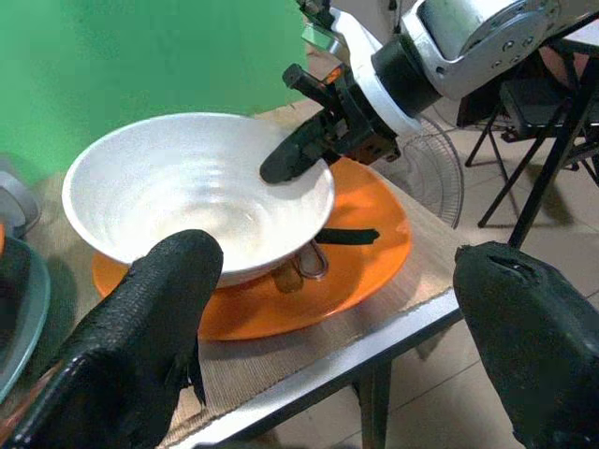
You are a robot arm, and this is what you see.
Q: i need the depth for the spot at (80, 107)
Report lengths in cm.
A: 38.9 cm
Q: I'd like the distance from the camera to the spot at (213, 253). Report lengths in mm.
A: 95 mm
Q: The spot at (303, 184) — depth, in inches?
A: 10.9 in
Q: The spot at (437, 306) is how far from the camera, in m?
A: 0.245 m
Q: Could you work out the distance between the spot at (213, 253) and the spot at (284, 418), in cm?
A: 15.8 cm
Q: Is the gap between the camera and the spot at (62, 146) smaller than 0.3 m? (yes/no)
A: No
